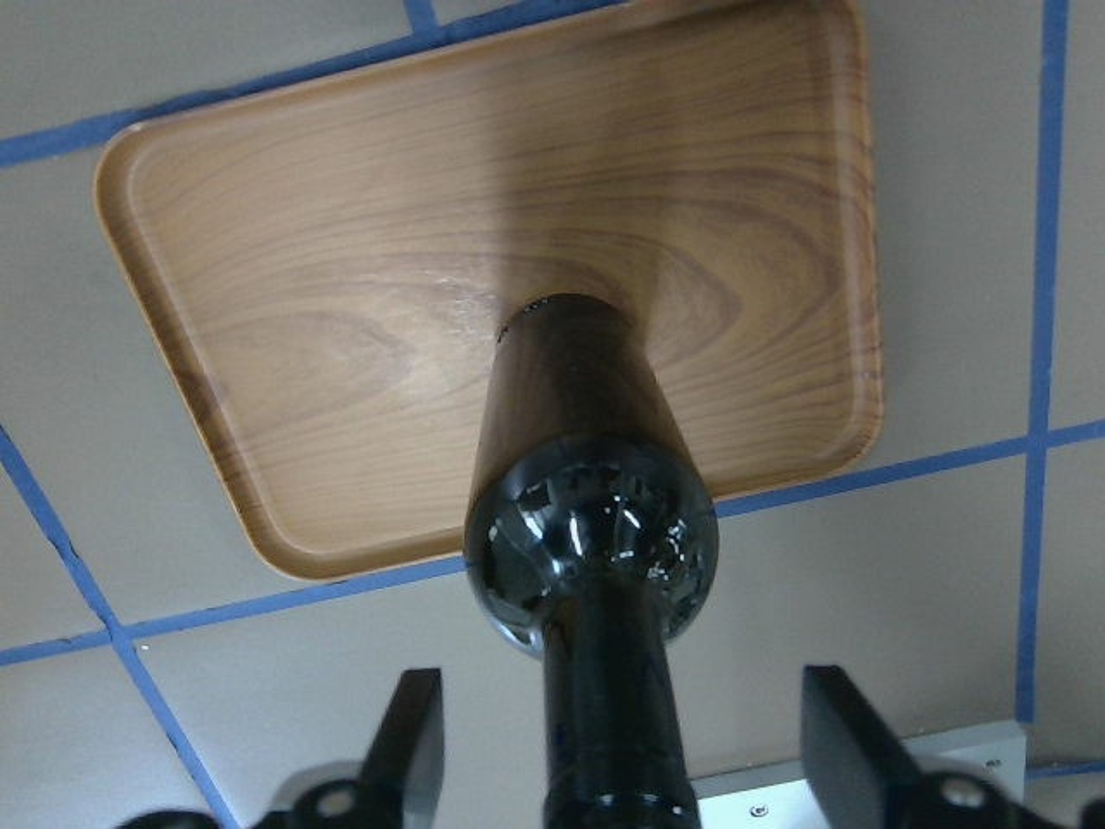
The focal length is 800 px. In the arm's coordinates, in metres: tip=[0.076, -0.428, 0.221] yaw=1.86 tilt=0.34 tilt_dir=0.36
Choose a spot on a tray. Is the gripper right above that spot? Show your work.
Tray: at (328, 240)
Where the gripper would land: (572, 338)
Error right in the image: about -0.102 m
Error up in the image: about 0.046 m
Image right, in the arm's axes = (cos(yaw), sin(yaw)) = (cos(1.86), sin(1.86)) = (-0.285, 0.958)
Image up, in the arm's axes = (-sin(yaw), cos(yaw)) = (-0.958, -0.285)
Move = error right * image right + error up * image up = -0.102 * (-0.285, 0.958) + 0.046 * (-0.958, -0.285) = (-0.015, -0.111) m
New position = tip + move = (0.076, -0.428) + (-0.015, -0.111) = (0.061, -0.539) m
Length of the move = sqrt((-0.015)^2 + (-0.111)^2) = 0.112 m
Lined up (within 0.02 m)? 0.112 >= 0.02, so no
